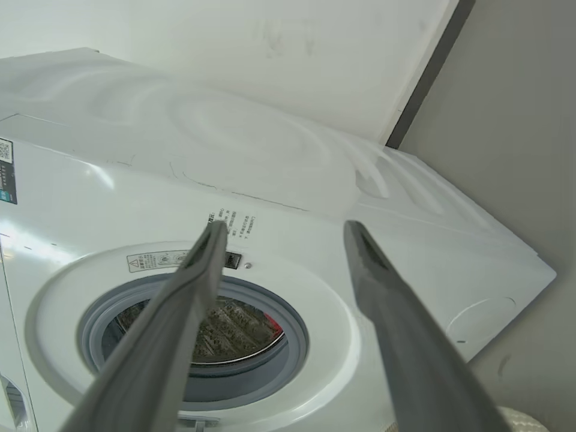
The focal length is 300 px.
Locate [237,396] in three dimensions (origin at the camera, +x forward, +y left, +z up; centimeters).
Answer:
(53.9, 9.2, -33.3)

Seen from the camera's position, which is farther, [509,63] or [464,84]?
[464,84]

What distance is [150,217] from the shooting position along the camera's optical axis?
0.968 feet

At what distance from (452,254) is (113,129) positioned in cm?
43.1

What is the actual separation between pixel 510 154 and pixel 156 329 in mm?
700

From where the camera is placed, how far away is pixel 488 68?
26.26 inches

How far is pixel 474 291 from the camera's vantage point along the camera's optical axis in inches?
16.51

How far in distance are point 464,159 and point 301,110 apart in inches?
17.50

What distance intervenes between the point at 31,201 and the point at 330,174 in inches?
14.38

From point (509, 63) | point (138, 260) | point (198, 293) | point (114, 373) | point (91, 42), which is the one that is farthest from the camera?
point (91, 42)

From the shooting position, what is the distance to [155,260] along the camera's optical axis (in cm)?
34.8

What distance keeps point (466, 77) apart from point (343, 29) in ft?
1.088

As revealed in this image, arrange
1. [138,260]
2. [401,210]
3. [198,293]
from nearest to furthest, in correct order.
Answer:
[198,293]
[138,260]
[401,210]

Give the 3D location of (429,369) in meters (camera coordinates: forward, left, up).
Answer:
(0.062, -0.030, -0.033)

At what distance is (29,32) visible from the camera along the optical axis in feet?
2.172

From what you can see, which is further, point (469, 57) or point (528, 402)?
point (469, 57)

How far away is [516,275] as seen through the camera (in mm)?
415

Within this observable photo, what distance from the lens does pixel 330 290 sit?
37.9 centimetres

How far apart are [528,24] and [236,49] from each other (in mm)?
652

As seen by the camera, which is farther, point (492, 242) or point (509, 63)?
point (509, 63)

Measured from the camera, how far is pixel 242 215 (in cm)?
30.5

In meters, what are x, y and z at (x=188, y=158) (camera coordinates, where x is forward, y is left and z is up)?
(0.325, 0.111, 0.065)

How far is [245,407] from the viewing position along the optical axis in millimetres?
560
